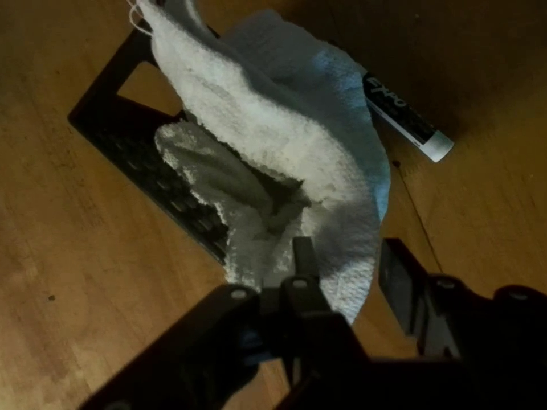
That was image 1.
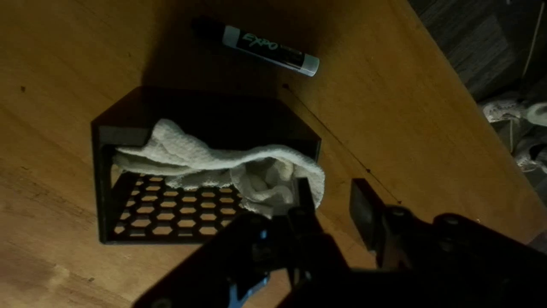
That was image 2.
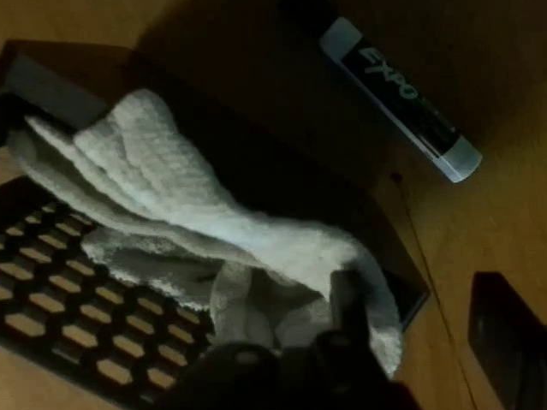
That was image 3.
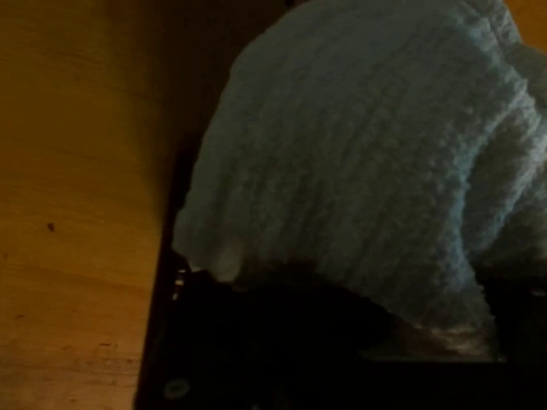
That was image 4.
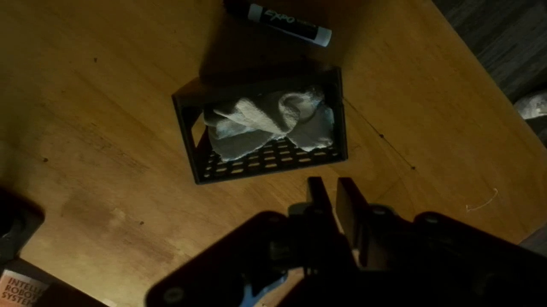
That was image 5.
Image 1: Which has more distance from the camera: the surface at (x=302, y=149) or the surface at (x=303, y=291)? The surface at (x=302, y=149)
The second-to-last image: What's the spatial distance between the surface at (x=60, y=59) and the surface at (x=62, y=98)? 19mm
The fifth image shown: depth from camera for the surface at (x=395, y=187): 438mm
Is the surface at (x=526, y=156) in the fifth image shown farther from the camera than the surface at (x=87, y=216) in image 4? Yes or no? Yes
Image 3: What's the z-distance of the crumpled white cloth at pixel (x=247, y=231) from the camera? 167mm
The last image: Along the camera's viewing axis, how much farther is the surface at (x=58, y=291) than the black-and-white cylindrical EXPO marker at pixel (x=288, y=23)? 487mm
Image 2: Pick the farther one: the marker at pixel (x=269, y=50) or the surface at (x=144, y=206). The marker at pixel (x=269, y=50)
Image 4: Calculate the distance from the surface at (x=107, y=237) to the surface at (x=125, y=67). 93mm
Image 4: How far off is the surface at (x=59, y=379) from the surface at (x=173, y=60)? 197mm
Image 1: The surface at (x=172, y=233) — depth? 341mm
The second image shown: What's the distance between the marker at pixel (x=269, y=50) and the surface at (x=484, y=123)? 282mm
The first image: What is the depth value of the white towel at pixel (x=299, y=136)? 172mm
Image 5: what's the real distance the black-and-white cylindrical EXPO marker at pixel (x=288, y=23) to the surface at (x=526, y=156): 376mm
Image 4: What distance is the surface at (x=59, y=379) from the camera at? 256mm
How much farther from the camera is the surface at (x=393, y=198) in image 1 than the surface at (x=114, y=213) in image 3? 122mm
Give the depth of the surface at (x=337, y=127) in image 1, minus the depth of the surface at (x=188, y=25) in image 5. -168mm
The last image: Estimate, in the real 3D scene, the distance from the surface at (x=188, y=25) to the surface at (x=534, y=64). 1546mm
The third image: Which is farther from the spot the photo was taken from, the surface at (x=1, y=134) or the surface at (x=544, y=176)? The surface at (x=544, y=176)
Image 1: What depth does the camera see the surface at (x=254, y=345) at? 115mm
